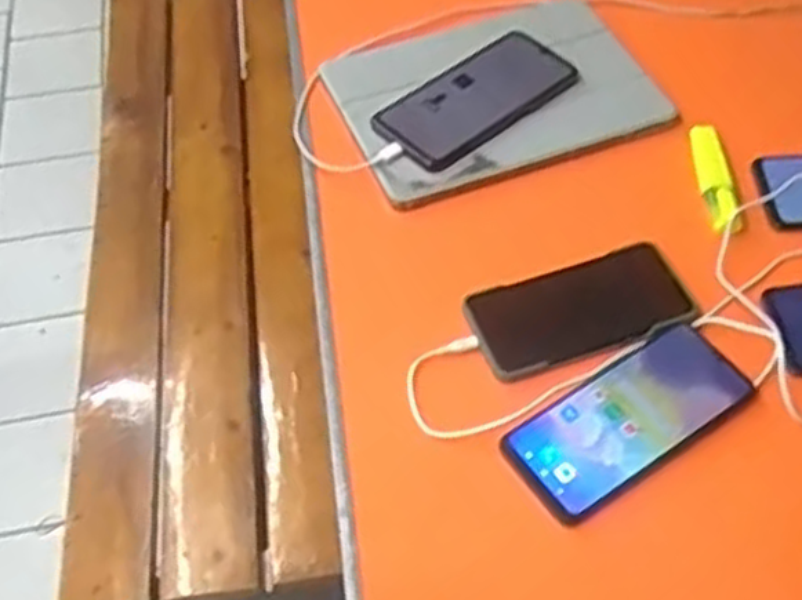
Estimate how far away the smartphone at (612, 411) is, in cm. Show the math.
Opposite edges: (530, 487), (720, 352)
Real size parallel to the image plane ≈ 15.3 cm
Size in pixels = √((720 − 530)² + (487 − 352)²) = 233 px
Focal length ≈ 990 px
Distance from the camera = focal length × real size / size in pixels = 990 × 15.3 / 233 = 65.0 cm
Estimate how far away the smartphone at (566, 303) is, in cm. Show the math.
Opposite edges: (478, 346), (678, 278)
Real size parallel to the image plane ≈ 15.0 cm
Size in pixels = √((678 − 478)² + (346 − 278)²) = 211 px
Distance from the camera = focal length × real size / size in pixels = 990 × 15.0 / 211 = 70.4 cm
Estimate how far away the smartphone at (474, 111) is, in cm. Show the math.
Opposite edges: (400, 148), (552, 50)
Real size parallel to the image plane ≈ 14.9 cm
Size in pixels = √((552 − 400)² + (148 − 50)²) = 181 px
Distance from the camera = focal length × real size / size in pixels = 990 × 14.9 / 181 = 81.5 cm
